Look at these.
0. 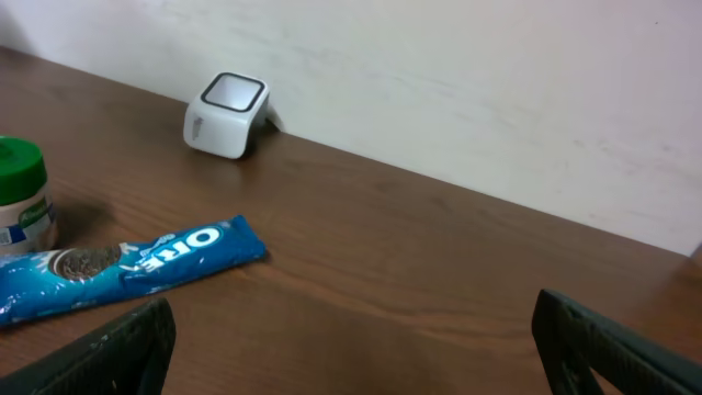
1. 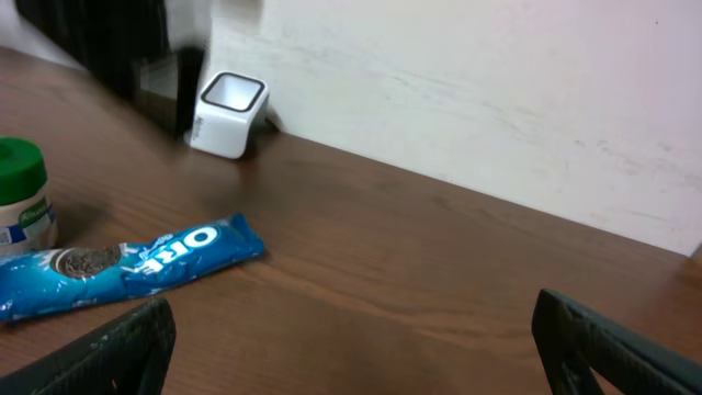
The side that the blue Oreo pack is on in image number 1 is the left.
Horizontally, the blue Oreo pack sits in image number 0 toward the left.
